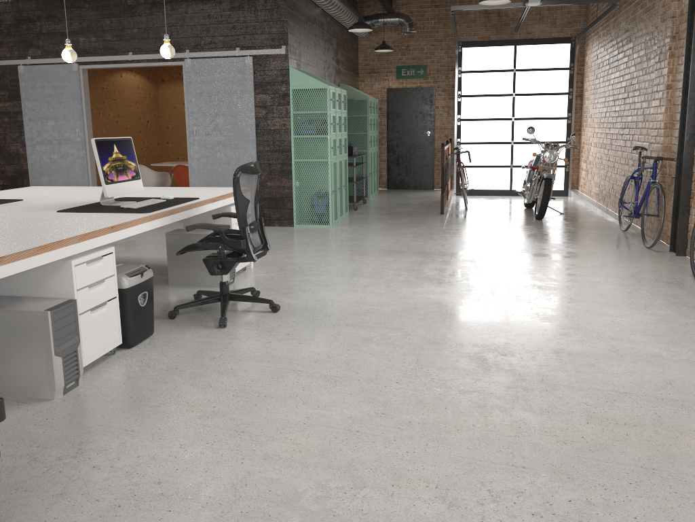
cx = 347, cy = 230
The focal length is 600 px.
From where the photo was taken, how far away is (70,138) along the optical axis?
8511mm

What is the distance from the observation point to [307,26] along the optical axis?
860 centimetres

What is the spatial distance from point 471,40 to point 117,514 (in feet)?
37.7

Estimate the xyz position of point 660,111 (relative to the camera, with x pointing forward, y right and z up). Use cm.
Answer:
(671, 349, 133)

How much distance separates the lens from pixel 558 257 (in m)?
5.98

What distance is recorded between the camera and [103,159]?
4.19m

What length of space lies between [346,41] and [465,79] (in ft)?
8.62

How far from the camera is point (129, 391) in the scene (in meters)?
3.06

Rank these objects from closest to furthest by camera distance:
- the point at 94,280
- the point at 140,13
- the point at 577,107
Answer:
the point at 94,280 < the point at 140,13 < the point at 577,107

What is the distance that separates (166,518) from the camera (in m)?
2.06

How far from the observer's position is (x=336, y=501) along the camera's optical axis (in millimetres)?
2136

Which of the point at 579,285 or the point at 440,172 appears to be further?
the point at 440,172

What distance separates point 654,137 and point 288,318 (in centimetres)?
503

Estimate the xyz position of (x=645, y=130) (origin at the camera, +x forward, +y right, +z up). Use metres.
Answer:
(7.45, 3.69, 1.23)

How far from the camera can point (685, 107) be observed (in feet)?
19.4

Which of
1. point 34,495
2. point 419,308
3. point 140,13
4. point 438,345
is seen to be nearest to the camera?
point 34,495

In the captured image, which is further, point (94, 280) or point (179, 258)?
point (179, 258)

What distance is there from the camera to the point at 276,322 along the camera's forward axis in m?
4.11

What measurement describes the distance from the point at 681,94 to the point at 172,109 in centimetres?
1048

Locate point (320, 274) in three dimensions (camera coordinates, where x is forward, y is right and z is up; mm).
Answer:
(5457, -243, -397)

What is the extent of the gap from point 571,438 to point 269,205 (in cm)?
604

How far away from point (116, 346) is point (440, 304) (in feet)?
7.41
